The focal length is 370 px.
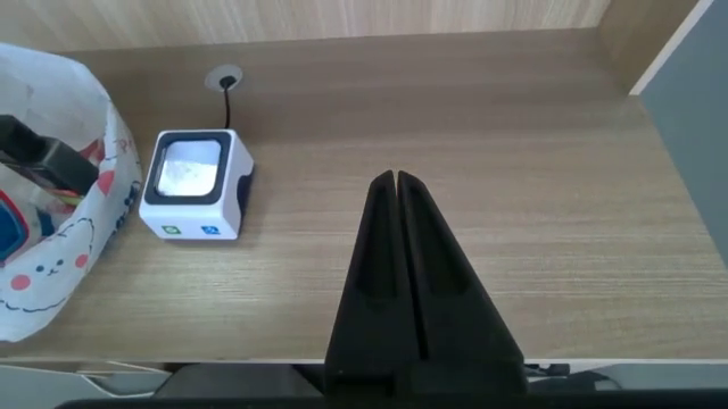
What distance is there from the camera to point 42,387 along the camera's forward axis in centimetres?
95.2

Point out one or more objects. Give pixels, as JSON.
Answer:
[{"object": "scanner", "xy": [191, 182]}]

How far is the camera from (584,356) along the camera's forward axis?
1.135 ft
